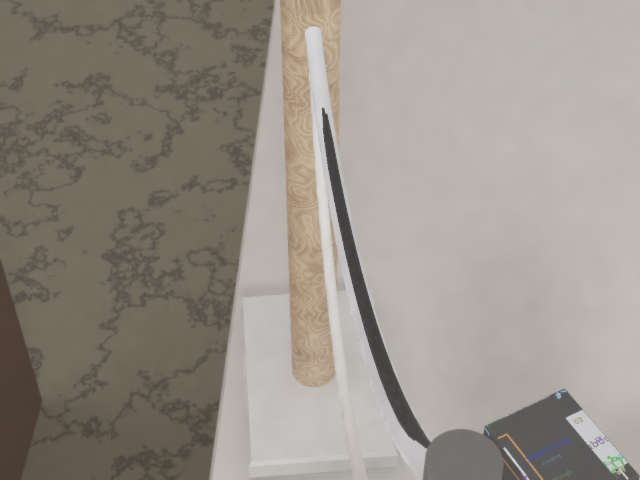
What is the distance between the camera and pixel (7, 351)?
Roughly 1.41 meters from the viewpoint.
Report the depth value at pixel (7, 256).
It's roughly 1.77 meters from the lens.
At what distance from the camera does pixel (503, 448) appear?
Approximately 0.43 meters.
